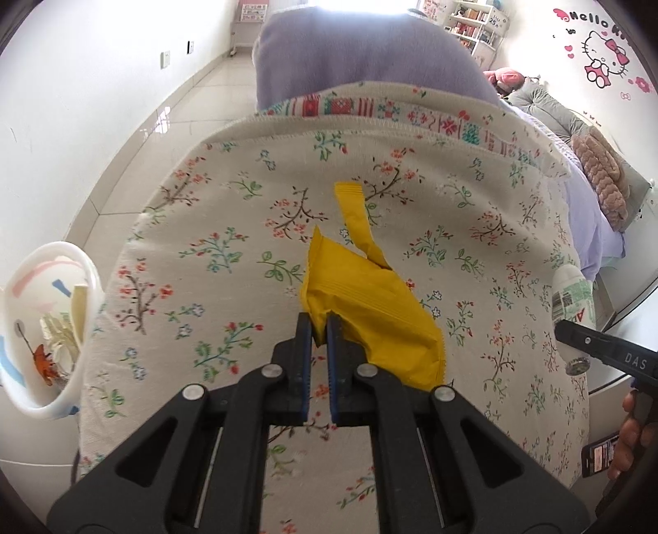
pixel column 185, row 67 or pixel column 223, row 207 in front: pixel column 223, row 207
sensor-to-pixel column 516, row 285 distance (millimetres): 252
pixel column 128, row 156 distance to camera (millimetres): 675
camera range to pixel column 493, row 75 (millimetres): 1507
depth excess of pixel column 415, row 220 over pixel column 376, row 77 (millimetres): 52
estimated 3D distance, pixel column 493, row 75 to pixel column 128, row 156 (millimetres): 2888
